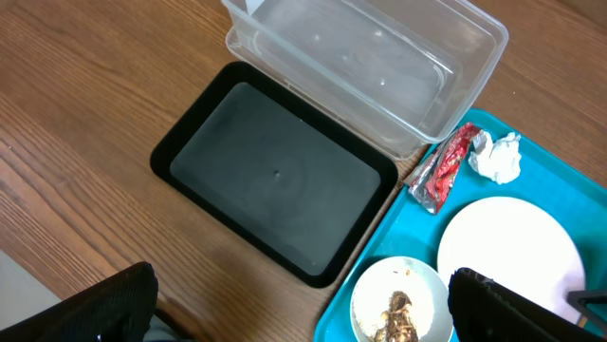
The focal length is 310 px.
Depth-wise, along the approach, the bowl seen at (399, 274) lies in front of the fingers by 21.8 cm.
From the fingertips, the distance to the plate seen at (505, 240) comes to 41.7 cm.
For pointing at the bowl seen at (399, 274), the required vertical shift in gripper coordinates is down.
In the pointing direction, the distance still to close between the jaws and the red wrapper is 28.6 cm.
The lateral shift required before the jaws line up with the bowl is 11.9 cm to the right.
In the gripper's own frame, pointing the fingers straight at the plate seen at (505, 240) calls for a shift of 26.8 cm to the right and 19.1 cm down.
